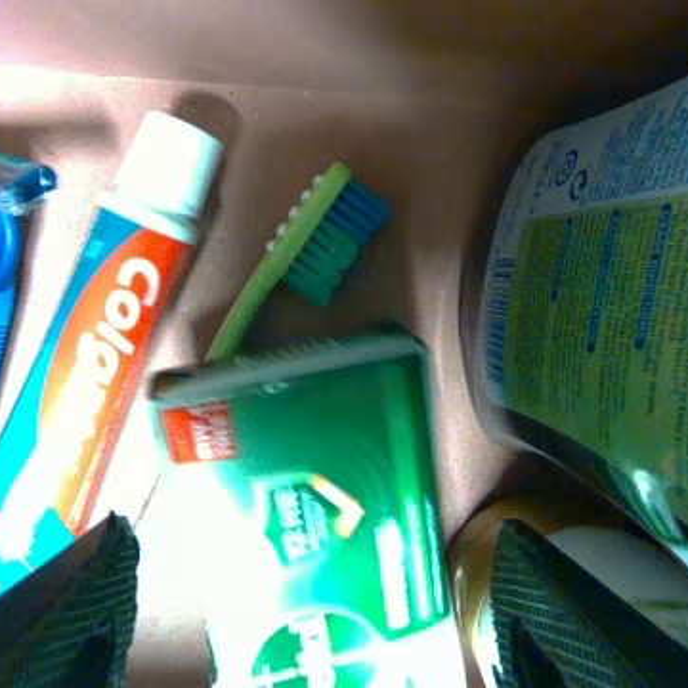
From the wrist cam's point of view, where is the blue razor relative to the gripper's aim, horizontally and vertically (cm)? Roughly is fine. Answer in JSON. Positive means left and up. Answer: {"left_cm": 6, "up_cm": 5}
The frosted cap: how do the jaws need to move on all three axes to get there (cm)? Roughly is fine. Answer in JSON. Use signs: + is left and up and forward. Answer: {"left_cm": 3, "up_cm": 5, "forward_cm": 6}
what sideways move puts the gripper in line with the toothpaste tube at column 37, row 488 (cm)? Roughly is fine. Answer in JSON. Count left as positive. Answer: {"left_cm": 6}
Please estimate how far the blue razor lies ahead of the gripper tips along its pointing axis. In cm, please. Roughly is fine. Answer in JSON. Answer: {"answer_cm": 6}
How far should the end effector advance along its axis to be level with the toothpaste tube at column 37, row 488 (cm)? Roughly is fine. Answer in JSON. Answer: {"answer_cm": 4}
